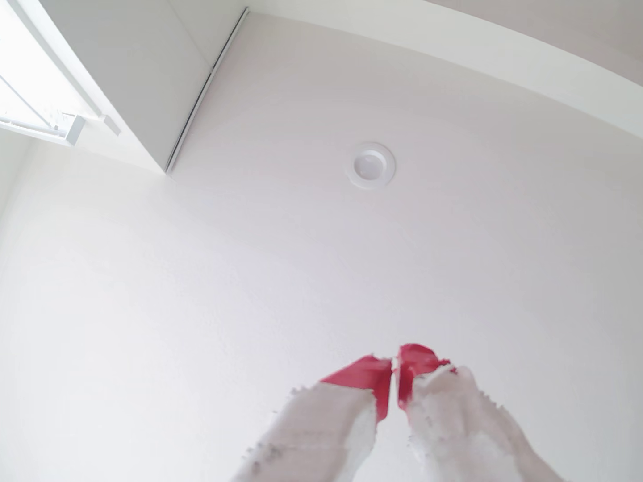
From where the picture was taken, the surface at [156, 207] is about 622 mm away.
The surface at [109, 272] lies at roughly 605 mm from the camera.
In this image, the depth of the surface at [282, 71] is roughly 659 mm.
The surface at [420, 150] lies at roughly 620 mm from the camera.
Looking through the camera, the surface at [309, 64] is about 660 mm away.
